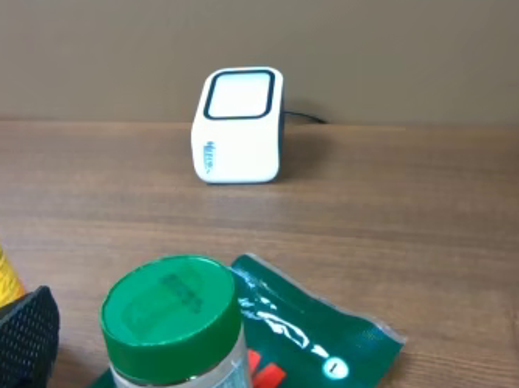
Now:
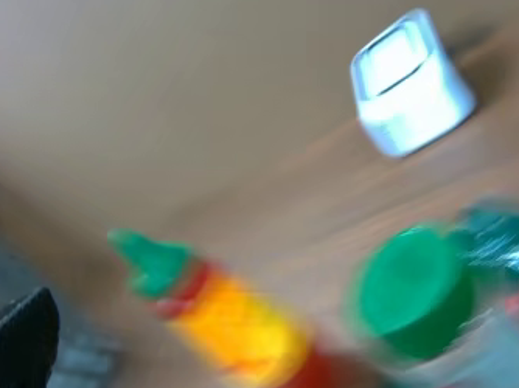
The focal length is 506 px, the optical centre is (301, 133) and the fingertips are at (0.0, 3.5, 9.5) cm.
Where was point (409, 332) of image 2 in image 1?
[163, 352]
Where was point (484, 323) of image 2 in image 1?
[229, 368]
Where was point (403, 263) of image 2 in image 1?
[181, 283]
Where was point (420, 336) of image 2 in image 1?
[171, 359]
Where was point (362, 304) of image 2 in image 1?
[124, 306]
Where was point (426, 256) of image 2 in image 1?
[209, 288]
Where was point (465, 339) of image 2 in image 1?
[207, 376]
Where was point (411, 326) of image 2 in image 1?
[168, 347]
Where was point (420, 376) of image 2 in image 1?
out of view
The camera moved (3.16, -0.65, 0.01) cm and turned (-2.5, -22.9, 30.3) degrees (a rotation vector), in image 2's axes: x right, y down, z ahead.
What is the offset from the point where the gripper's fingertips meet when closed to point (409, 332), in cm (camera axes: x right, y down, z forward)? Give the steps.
In image 1: (163, 352)
Lens distortion: small
With the camera's turn undone = (163, 352) rotated by (2.5, 22.9, -30.3) degrees = (484, 317)
Parallax in x = 484 − 409 = 75 px
Pixels from centre = 484 − 301 = 183 px
Depth = (focal length × move right − pixels from centre × move ahead) / parallax = (506 × 3.16 − 183 × 0.01) / 75 = (1598.96 − 1.83) / 75 = 1597.13 / 75 = 21.3 cm
Right of the camera = (x − centre x) × depth / focal length = (409 − 301) × 21.3 / 506 = 4.5 cm
Down from the camera = (y − centre y) × depth / focal length = (332 − 133) × 21.3 / 506 = 8.4 cm
From the fingertips = (right, down, depth) − fingertips = (4.5, 8.4, 21.3) − (0.0, 3.5, 9.5) = (4.5, 4.9, 11.8) cm
Between the fingers? no
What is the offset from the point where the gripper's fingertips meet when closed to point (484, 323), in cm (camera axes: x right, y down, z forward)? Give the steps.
In image 1: (229, 368)
Lens distortion: small
With the camera's turn undone = (229, 368) rotated by (2.5, 22.9, -30.3) degrees = (557, 308)
Parallax in x = 557 − 484 = 73 px
Pixels from centre = 557 − 301 = 256 px
Depth = (focal length × move right − pixels from centre × move ahead) / parallax = (506 × 3.16 − 256 × 0.01) / 73 = (1598.96 − 2.56) / 73 = 1596.4 / 73 = 21.9 cm
Right of the camera = (x − centre x) × depth / focal length = (484 − 301) × 21.9 / 506 = 7.9 cm
Down from the camera = (y − centre y) × depth / focal length = (323 − 133) × 21.9 / 506 = 8.2 cm
From the fingertips = (right, down, depth) − fingertips = (7.9, 8.2, 21.9) − (0.0, 3.5, 9.5) = (7.9, 4.7, 12.4) cm
Between the fingers? no
